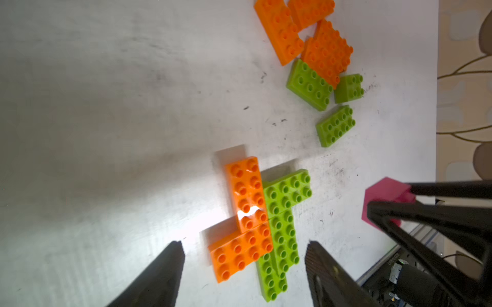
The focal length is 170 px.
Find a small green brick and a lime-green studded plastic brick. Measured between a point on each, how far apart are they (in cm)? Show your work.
Small green brick: pixel (289, 190), depth ≈ 18.1 cm
Lime-green studded plastic brick: pixel (310, 86), depth ≈ 20.0 cm
Difference across the image ≈ 11.3 cm
Depth difference = 20.0 - 18.1 = 1.9 cm
Distance = √(difference across the image² + depth difference²) = √(11.3² + 1.9²) = 11.5 cm
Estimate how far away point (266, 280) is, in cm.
19.0
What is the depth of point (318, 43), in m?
0.200
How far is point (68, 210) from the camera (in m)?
0.119
